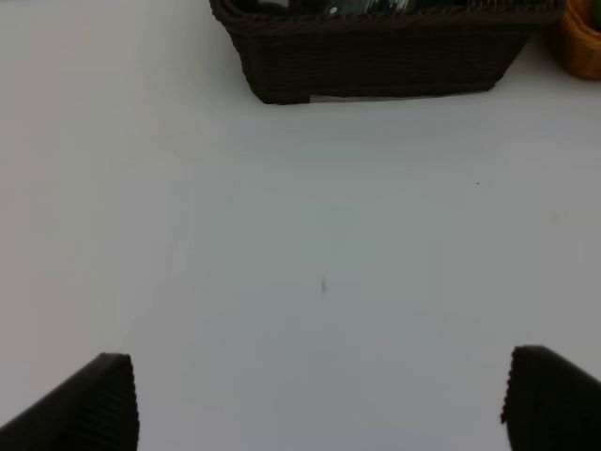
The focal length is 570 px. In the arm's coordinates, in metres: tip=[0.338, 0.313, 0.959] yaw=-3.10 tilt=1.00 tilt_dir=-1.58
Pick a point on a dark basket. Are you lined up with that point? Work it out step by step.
Dark basket: pixel (376, 61)
Going straight down, the gripper lands: below the image
Error right in the image ~ 0.079 m
Error up in the image ~ 0.360 m
Image right, in the arm's axes = (cos(yaw), sin(yaw)) = (cos(-3.10), sin(-3.10)) = (-0.999, -0.042)
Image up, in the arm's axes = (-sin(yaw), cos(yaw)) = (0.042, -0.999)
Move = error right * image right + error up * image up = 0.079 * (-0.999, -0.042) + 0.360 * (0.042, -0.999) = (-0.064, -0.363) m
Target = tip + move = (0.338, 0.313) + (-0.064, -0.363) = (0.274, -0.050) m
Length of the move = sqrt((-0.064)**2 + (-0.363)**2) = 0.369 m
Lined up (within 0.02 m)? 0.369 >= 0.02, so no
